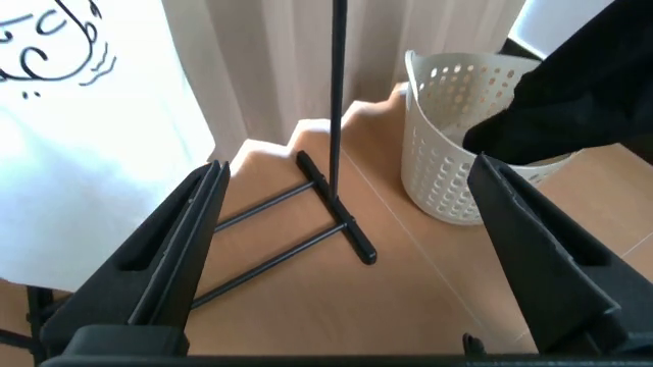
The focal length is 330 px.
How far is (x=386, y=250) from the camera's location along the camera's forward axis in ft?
2.915

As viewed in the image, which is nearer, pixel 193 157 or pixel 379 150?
pixel 193 157

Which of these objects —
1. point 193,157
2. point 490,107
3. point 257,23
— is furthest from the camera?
point 490,107

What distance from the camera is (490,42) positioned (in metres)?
1.267

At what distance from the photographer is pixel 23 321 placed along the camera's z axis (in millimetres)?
788

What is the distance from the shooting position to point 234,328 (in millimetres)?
778

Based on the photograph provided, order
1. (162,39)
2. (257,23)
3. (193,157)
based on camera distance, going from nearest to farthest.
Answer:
(162,39) → (193,157) → (257,23)

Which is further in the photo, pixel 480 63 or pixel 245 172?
pixel 245 172

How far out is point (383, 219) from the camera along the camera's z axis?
3.094 ft

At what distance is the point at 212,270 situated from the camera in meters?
0.860

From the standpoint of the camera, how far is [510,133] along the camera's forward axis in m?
0.627

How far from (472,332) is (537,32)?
1.092m

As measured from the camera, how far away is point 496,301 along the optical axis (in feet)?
2.639

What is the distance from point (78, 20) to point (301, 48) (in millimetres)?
615

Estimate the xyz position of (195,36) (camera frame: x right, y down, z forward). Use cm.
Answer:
(-27.0, -31.0, 69.8)

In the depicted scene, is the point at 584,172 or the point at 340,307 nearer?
the point at 340,307

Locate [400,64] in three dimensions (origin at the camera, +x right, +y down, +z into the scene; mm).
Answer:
(251, -388, 1090)

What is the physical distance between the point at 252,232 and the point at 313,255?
183 mm

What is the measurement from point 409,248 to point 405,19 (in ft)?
2.117

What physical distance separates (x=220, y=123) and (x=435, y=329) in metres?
0.743

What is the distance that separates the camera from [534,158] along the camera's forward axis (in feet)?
2.130

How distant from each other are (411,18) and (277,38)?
422 mm

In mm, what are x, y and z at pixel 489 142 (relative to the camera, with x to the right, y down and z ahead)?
(341, -85, 686)
